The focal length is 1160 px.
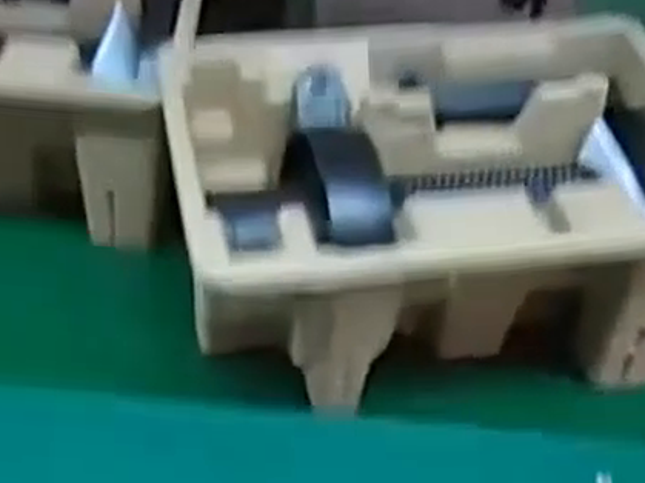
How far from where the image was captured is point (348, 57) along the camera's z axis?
519 millimetres

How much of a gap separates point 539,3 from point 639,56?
13.9cm

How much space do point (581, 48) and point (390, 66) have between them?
3.54 inches

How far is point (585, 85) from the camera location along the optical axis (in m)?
0.525

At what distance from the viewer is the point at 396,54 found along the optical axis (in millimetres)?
532

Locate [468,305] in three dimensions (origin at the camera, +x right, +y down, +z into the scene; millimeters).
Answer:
(63, 28, 516)

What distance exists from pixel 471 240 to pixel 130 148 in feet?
0.585

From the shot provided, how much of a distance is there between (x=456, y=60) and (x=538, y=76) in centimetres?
3.8

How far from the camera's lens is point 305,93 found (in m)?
0.511

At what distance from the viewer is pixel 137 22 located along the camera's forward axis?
57.2cm

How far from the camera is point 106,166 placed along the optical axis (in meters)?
0.543

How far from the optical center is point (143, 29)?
22.53 inches

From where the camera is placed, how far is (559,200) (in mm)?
468

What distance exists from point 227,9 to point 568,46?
0.282 metres

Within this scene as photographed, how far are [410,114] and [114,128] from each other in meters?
0.135

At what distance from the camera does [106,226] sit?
56.4 cm

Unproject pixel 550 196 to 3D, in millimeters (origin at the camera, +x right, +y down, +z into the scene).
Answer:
(89, -18, 469)

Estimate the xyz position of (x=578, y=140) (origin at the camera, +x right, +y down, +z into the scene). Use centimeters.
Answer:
(11.3, -4.5, 53.4)
